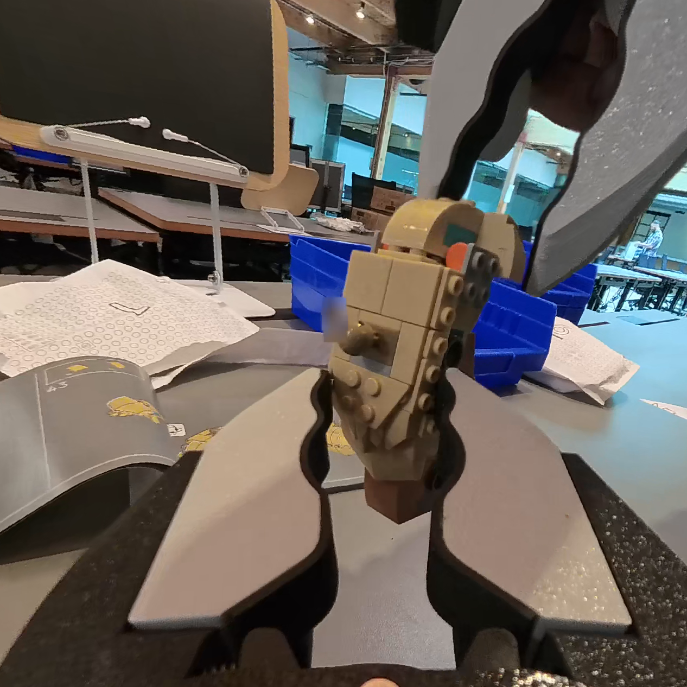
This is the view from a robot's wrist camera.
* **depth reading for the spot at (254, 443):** 3.7 inches.
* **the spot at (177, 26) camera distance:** 22.9 inches.
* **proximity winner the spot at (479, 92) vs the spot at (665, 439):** The spot at (479, 92).
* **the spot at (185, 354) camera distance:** 15.5 inches.
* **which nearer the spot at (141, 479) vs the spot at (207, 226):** The spot at (141, 479).
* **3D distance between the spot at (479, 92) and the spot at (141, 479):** 9.6 inches.
